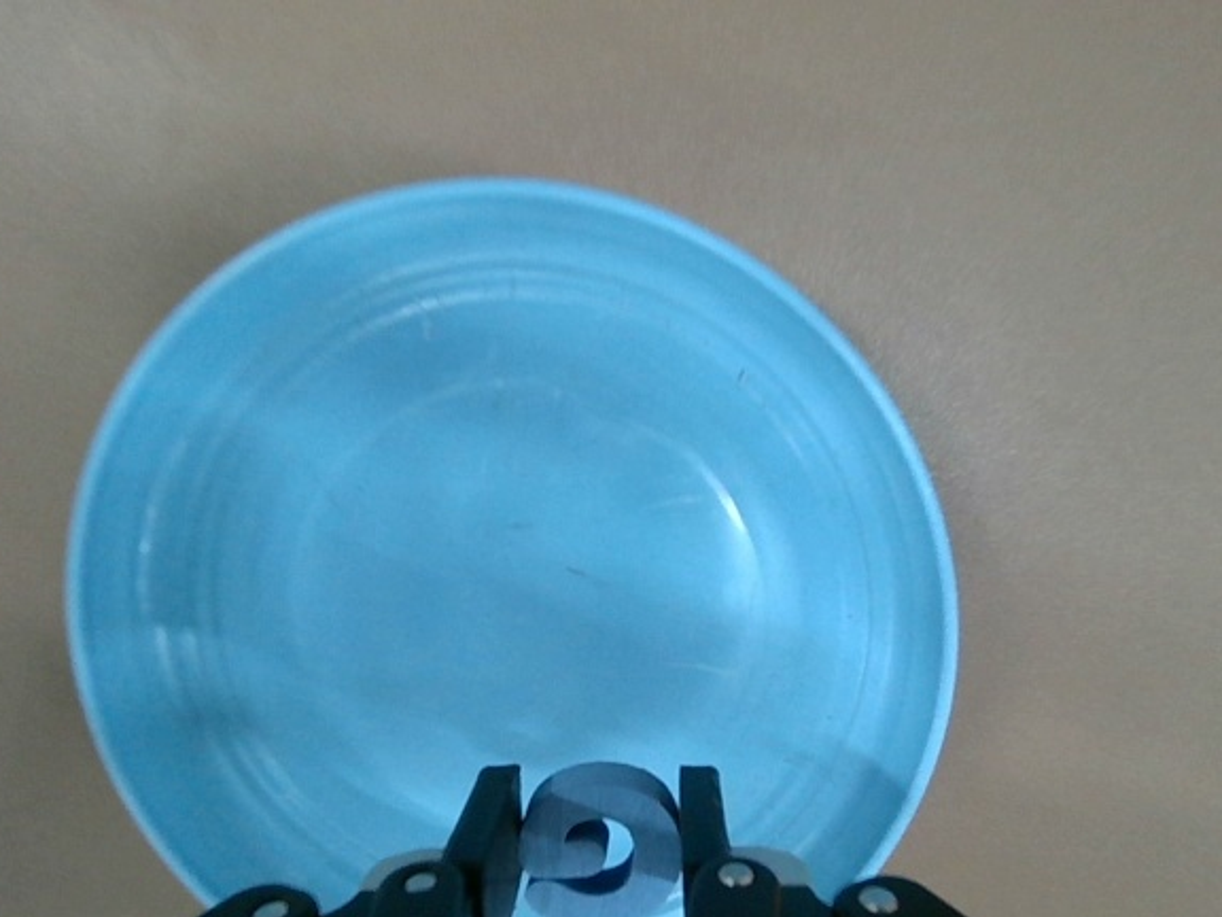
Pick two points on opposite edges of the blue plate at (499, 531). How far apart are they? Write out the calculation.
Physical size ≈ 19.0 cm
Edges: (69, 551), (948, 536)
Size in pixels = √((948 − 69)² + (551 − 536)²) = 879 px
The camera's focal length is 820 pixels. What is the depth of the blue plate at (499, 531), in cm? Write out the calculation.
Distance from the camera = focal length × physical size ÷ size in pixels = 820 × 19.0 ÷ 879 = 17.7 cm
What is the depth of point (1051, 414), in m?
0.191
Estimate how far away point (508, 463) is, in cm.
19.2
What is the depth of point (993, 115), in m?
0.180
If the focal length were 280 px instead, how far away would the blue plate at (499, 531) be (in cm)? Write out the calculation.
Distance from the camera = focal length × physical size ÷ size in pixels = 280 × 19.0 ÷ 879 = 6.1 cm
